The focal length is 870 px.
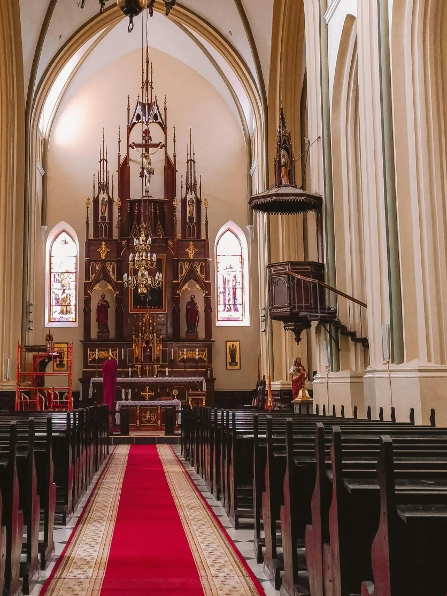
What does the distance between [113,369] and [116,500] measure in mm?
9616

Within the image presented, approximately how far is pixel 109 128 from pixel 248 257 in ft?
18.4

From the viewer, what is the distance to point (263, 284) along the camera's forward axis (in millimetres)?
22395

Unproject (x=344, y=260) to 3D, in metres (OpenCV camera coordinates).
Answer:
(1.88, -0.60, 13.79)

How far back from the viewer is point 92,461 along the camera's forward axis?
11.2 m

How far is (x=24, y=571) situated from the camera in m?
5.19

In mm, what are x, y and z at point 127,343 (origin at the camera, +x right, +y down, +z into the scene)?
(-2598, 1234, 23373)

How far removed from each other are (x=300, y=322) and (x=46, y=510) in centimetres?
796

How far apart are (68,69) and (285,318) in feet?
44.9

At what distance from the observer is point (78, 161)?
25.2 meters

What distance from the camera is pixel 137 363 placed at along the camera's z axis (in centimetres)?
2253

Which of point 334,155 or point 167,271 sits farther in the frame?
point 167,271

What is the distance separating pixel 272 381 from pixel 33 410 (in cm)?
586

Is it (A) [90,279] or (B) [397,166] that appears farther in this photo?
(A) [90,279]

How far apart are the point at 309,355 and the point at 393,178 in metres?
9.77

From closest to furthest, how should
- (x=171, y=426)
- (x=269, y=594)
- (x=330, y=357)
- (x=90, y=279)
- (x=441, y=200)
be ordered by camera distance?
(x=269, y=594) < (x=441, y=200) < (x=330, y=357) < (x=171, y=426) < (x=90, y=279)

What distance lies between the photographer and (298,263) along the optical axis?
13.6m

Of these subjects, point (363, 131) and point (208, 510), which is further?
point (363, 131)

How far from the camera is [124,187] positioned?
79.8ft

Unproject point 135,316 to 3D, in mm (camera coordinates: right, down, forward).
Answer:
(-2427, 491, 23656)

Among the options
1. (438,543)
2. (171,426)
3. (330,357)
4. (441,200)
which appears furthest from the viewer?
(171,426)

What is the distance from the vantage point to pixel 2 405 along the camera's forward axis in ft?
60.7

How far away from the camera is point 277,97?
1988 cm
